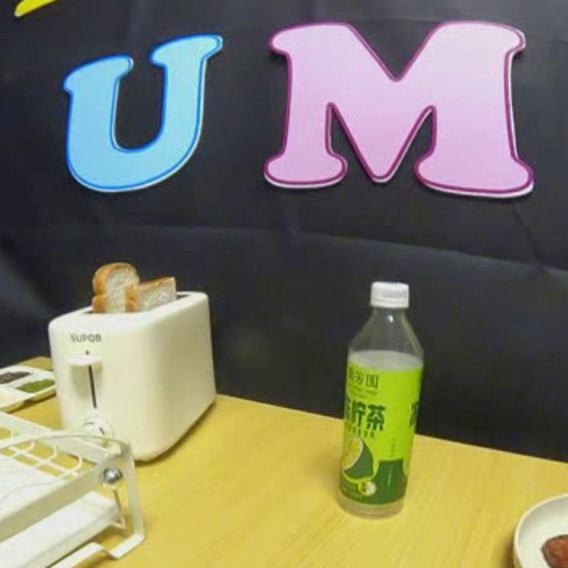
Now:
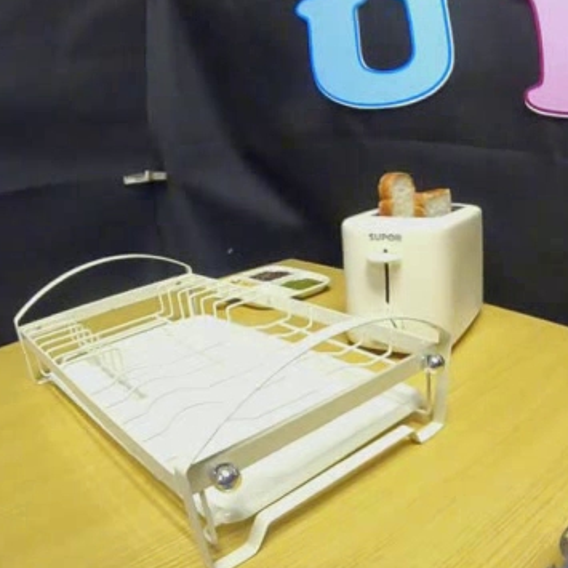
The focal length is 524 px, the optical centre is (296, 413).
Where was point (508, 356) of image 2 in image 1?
[234, 450]
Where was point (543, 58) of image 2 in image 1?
[288, 124]
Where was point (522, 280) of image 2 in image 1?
[256, 366]
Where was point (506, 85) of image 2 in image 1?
[248, 157]
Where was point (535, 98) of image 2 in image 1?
[274, 169]
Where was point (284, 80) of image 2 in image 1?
[40, 161]
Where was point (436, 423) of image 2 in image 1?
[135, 535]
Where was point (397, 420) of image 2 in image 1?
[92, 535]
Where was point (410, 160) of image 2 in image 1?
[144, 247]
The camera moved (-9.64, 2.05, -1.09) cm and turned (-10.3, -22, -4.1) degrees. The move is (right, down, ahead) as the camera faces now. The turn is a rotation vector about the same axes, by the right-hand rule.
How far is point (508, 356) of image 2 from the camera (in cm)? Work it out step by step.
In image 1: (234, 450)
Lens distortion: too large to triangulate
Depth by eye ≈ 57.6 cm
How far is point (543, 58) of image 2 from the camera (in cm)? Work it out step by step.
In image 1: (288, 124)
Lens distortion: too large to triangulate
Depth by eye ≈ 47.6 cm
